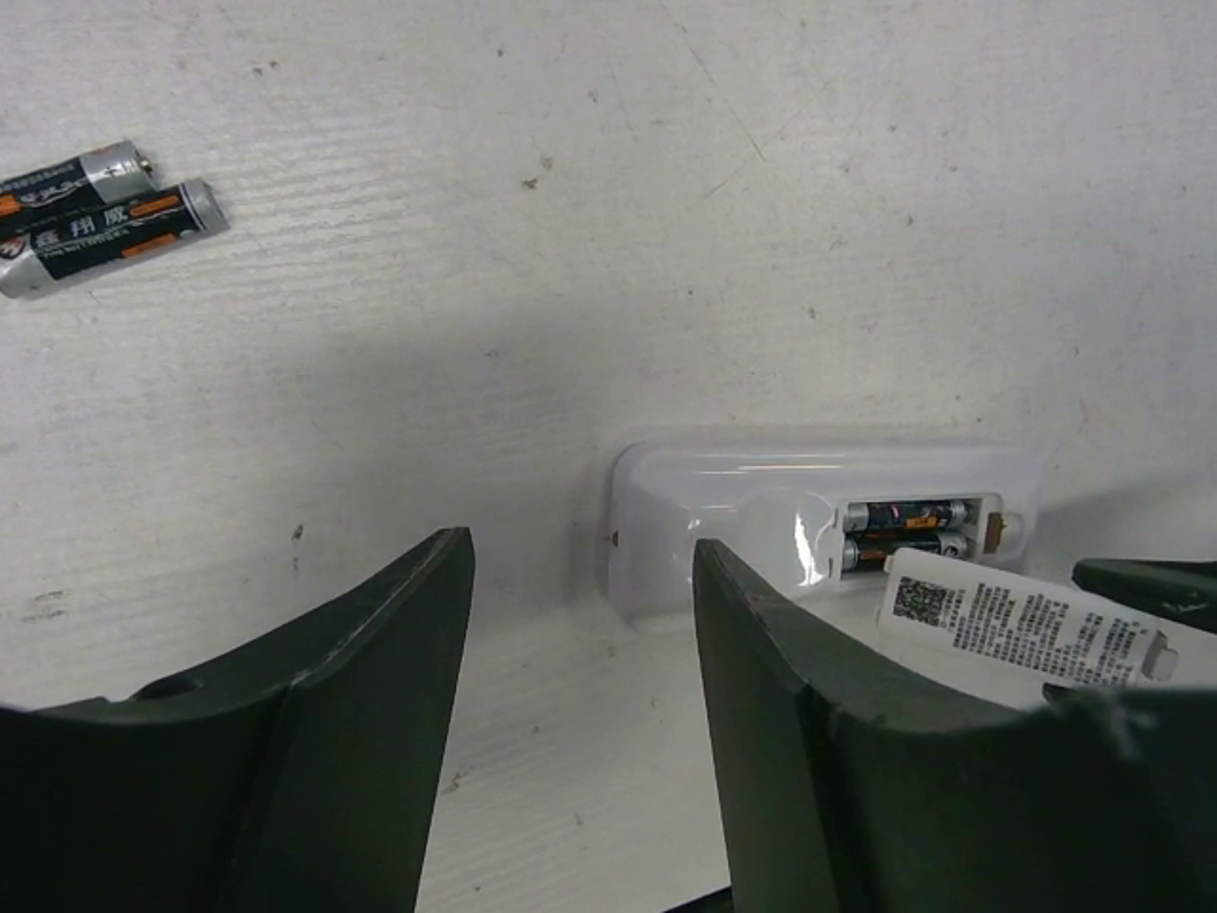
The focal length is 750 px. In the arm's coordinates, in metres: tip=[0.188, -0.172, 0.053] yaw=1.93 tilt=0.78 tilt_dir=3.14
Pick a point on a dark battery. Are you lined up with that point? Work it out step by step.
Dark battery: at (868, 552)
Where the gripper would land, going straight down: (531, 506)
Error right in the picture ≈ 0.087 m
Error up in the picture ≈ -0.013 m
Picture right, in the arm's axes = (cos(yaw), sin(yaw)) = (cos(1.93), sin(1.93)) = (-0.352, 0.936)
Picture up, in the arm's axes = (-sin(yaw), cos(yaw)) = (-0.936, -0.352)
Move = error right · picture right + error up · picture up = 0.087 · (-0.352, 0.936) + (-0.013) · (-0.936, -0.352) = (-0.018, 0.086) m
Target = tip + move = (0.188, -0.172) + (-0.018, 0.086) = (0.170, -0.086) m
Distance to move = √((-0.018)² + 0.086²) = 0.088 m
Lined up (within 0.02 m)? 0.088 ≥ 0.02, so no
